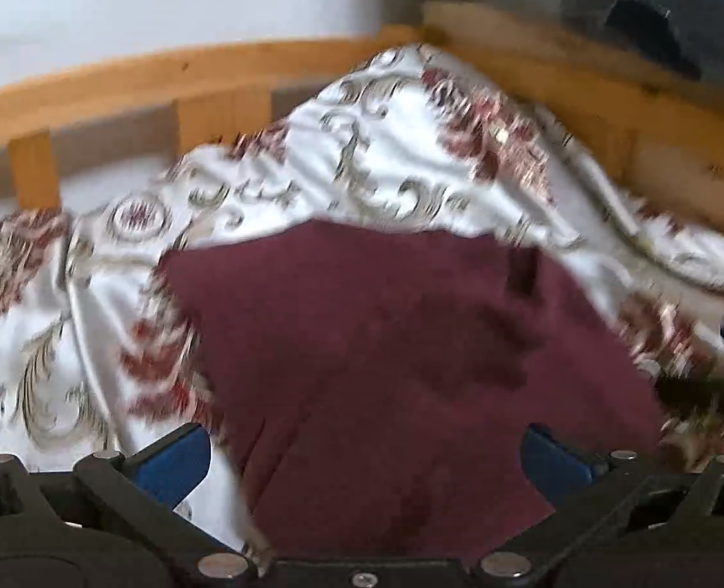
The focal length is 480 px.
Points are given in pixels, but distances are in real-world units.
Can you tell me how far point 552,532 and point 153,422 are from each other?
0.855 feet

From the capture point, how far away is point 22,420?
25.5cm

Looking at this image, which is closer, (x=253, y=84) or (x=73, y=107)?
(x=73, y=107)

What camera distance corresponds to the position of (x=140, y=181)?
0.50 metres

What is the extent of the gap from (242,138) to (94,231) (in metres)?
0.19

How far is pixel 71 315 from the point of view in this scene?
31.4cm

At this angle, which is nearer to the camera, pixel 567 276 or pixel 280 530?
pixel 280 530

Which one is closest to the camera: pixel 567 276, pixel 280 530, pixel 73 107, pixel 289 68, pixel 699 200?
pixel 280 530

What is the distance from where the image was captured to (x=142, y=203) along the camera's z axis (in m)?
0.43

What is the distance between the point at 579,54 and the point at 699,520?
1.923 feet

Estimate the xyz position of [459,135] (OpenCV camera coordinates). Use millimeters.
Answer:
(97, -159, 457)

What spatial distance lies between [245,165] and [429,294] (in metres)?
0.25

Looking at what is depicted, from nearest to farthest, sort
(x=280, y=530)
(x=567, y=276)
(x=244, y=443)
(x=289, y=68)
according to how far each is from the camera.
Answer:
(x=280, y=530), (x=244, y=443), (x=567, y=276), (x=289, y=68)

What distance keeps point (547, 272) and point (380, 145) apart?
0.21 meters

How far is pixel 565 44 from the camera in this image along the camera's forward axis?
50.4cm

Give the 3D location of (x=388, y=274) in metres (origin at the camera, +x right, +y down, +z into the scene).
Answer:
(0.019, -0.014, 0.354)

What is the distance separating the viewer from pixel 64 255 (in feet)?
1.20

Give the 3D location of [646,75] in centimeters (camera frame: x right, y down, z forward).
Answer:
(31.5, -24.6, 43.1)

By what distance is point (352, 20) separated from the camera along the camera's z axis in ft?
2.07

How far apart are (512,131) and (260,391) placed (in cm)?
38.9

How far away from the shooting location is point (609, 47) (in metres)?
0.46

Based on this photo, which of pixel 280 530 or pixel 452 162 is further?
pixel 452 162

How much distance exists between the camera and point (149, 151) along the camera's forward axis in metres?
0.49
